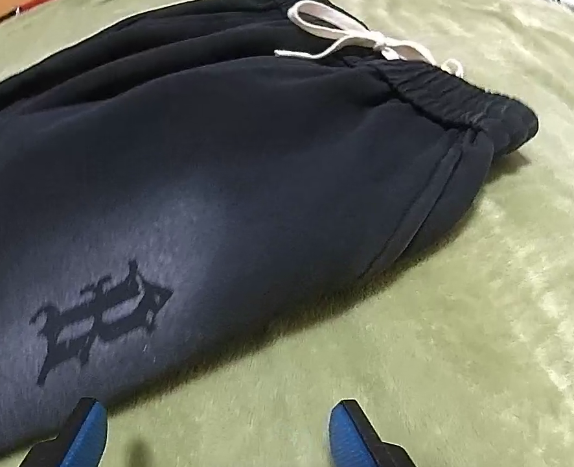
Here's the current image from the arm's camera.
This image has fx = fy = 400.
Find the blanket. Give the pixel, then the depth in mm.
(503, 378), 137 millimetres
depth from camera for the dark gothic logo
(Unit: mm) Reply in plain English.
The dark gothic logo lies at roughly 151 millimetres from the camera.
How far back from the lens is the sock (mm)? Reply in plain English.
This photo doesn't show any sock.
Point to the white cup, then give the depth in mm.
I don't see any white cup in this image.
